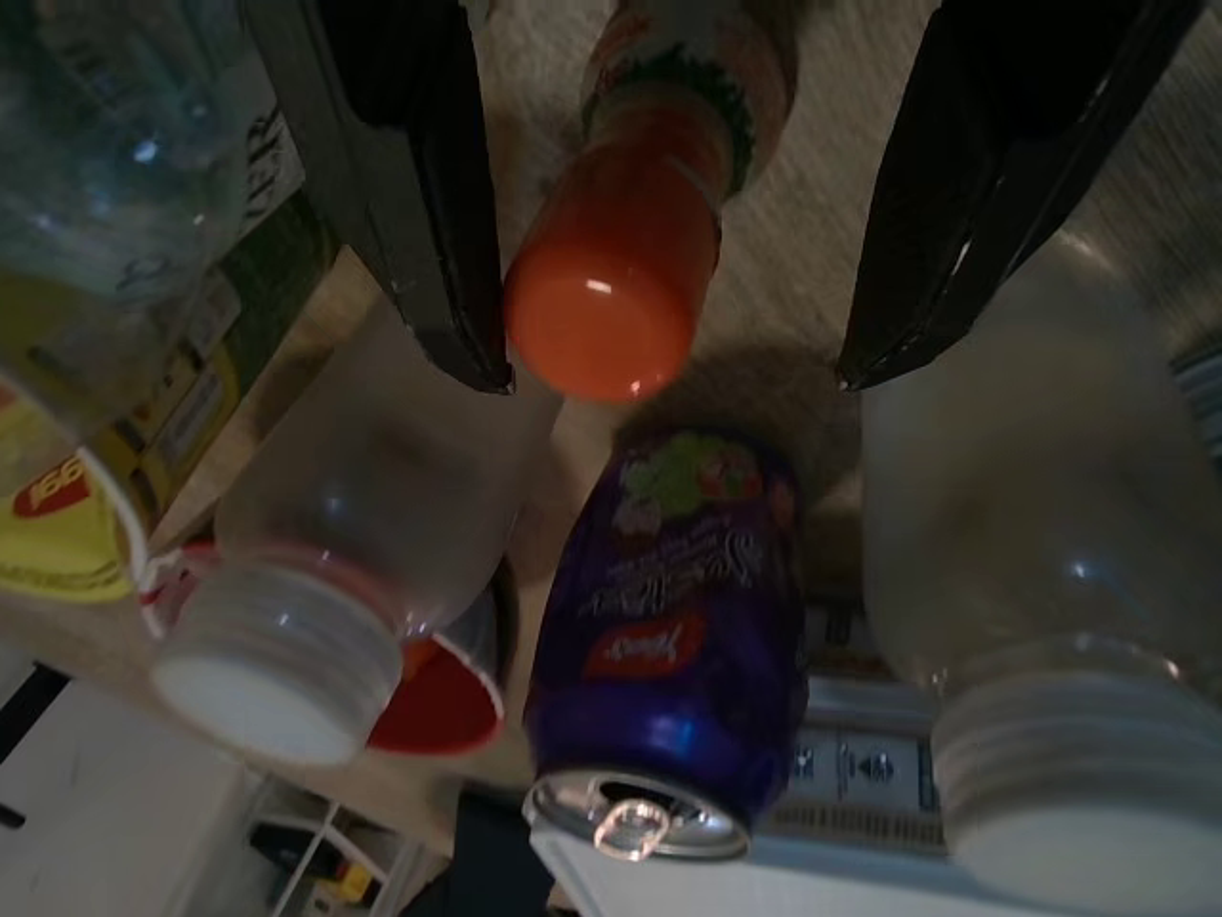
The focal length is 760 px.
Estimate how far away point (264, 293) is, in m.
0.169
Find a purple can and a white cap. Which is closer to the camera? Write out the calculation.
Purple can: at (669, 682), depth ~ 15.4 cm
White cap: at (277, 663), depth ~ 11.7 cm
Compare the depths: 11.7 < 15.4
Closer to the camera: white cap
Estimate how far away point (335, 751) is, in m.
0.127
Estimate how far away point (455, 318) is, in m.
0.084
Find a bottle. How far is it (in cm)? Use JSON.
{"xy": [1045, 501], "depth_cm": 11.4}
